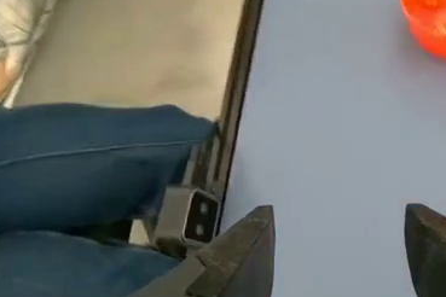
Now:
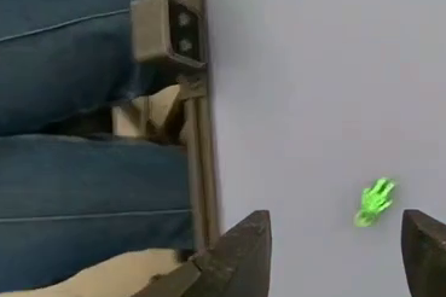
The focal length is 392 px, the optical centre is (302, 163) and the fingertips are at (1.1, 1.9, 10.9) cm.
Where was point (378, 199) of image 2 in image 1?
out of view
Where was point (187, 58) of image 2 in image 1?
[197, 241]
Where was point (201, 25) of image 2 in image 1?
[218, 210]
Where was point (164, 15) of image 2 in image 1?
[188, 206]
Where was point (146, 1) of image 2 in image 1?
[178, 193]
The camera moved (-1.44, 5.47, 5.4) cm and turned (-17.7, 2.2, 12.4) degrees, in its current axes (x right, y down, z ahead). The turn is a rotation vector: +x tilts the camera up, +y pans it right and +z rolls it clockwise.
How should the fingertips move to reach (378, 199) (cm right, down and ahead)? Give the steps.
Same point in image 1: out of view, so can't triangulate
Depth: about 26.1 cm
Right of the camera = (x - centre x) * depth / focal length = (378 - 302) * 26.1 / 392 = 5.1 cm
Down from the camera = (y - centre y) * depth / focal length = (199 - 163) * 26.1 / 392 = 2.4 cm
From the fingertips = (right, down, depth) - fingertips = (5.1, 2.4, 26.1) - (1.1, 1.9, 10.9) = (4.0, 0.5, 15.2) cm
Between the fingers? no
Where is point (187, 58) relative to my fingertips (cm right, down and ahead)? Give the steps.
Same point in image 1: (197, 241)
Lens distortion: small
With the camera's turn undone = (197, 241) rotated by (17.7, -2.2, -12.4) degrees = (189, 142)
Shift in y = 142 - 58 = 84 px
Pixels from centre = 142 - 163 = -21 px
Depth = (focal length * move down - pixels from centre * move ahead) / shift = (392 * 5.47 - (-21) * 5.4) / 84 = (2144.24 - (-113.4)) / 84 = 2257.64 / 84 = 26.9 cm
Right of the camera = (x - centre x) * depth / focal length = (187 - 302) * 26.9 / 392 = -7.9 cm
Down from the camera = (y - centre y) * depth / focal length = (58 - 163) * 26.9 / 392 = -7.2 cm
From the fingertips = (right, down, depth) - fingertips = (-7.9, -7.2, 26.9) - (1.1, 1.9, 10.9) = (-9.0, -9.1, 16.0) cm
Between the fingers? no
